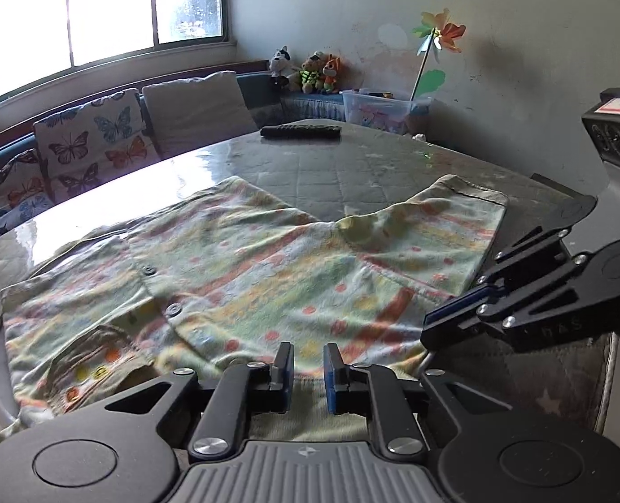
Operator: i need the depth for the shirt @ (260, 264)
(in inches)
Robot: 11.5 inches
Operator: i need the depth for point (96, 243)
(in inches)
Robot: 13.3 inches
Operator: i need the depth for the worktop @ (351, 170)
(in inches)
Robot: 19.0 inches
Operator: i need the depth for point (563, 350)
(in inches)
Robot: 7.6 inches
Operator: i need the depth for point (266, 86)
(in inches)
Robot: 81.6 inches
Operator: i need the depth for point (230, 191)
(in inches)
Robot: 16.1 inches
